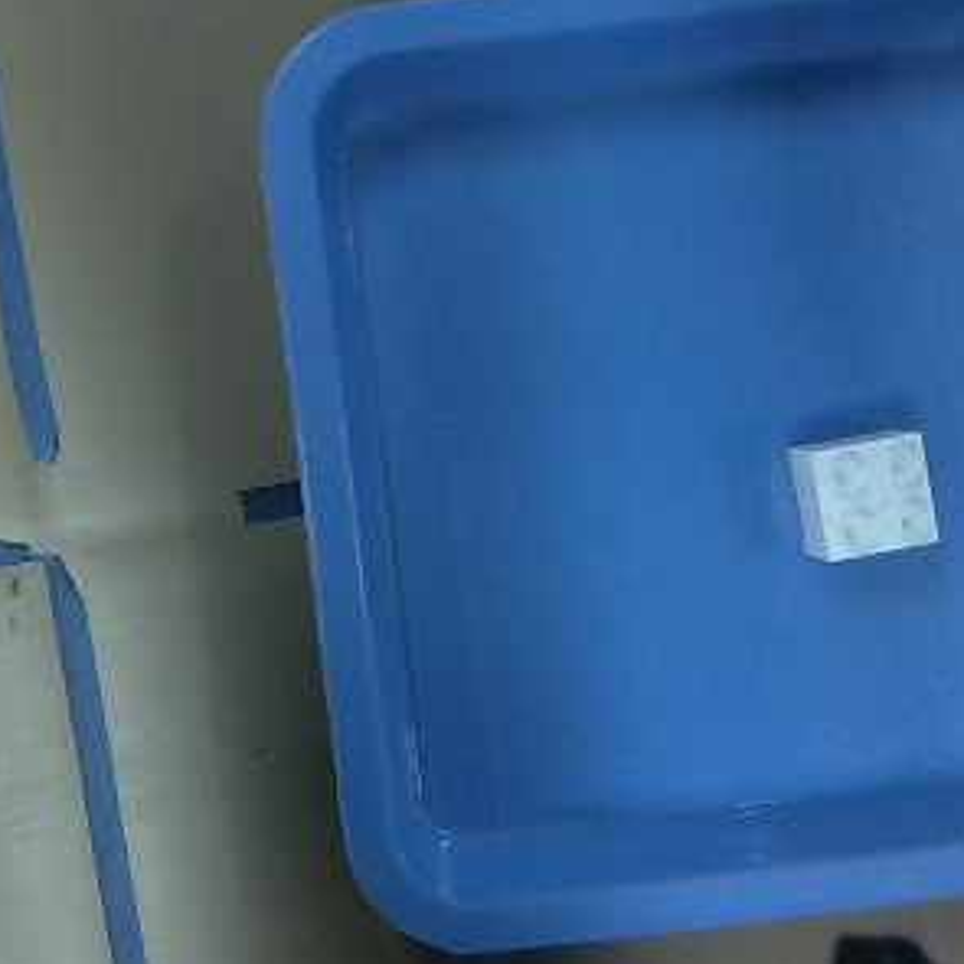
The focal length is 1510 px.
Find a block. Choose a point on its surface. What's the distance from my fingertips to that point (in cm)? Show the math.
Where the fingertips would meet: pixel (373, 956), depth ~ 16.0 cm
Block: pixel (861, 488), depth ~ 42.9 cm
Forward = object depth - fingertip depth = 42.9 - 16.0 = 26.9 cm
Right of the fingertips ~ 15.8 cm
Down from the fingertips ~ -3.5 cm
Total distance = sqrt(forward**2 + right**2 + down**2) = sqrt(26.9**2 + 15.8**2 + (-3.5)**2) = 31.4 cm
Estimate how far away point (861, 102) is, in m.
0.45
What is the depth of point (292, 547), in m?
0.45
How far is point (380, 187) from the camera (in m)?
0.45
